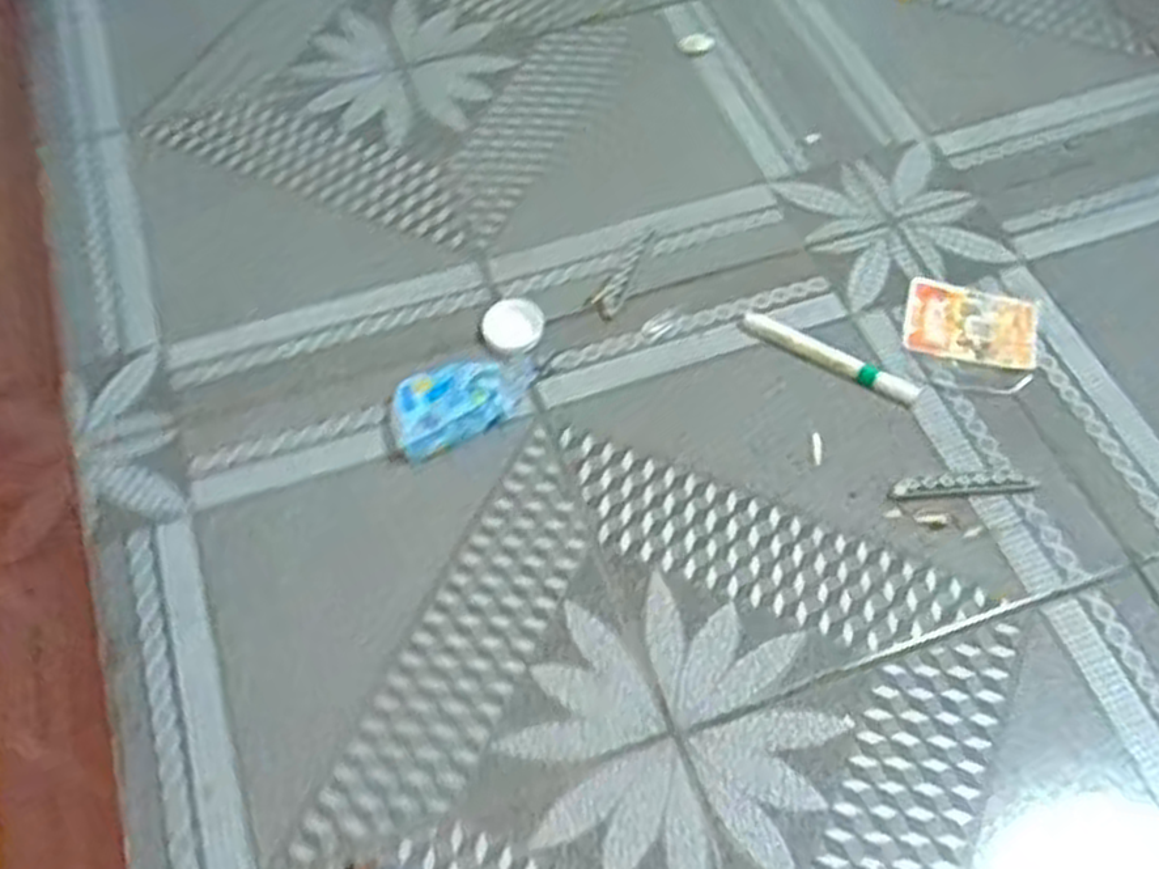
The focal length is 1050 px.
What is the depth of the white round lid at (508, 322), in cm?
73.3
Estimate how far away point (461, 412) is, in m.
0.678
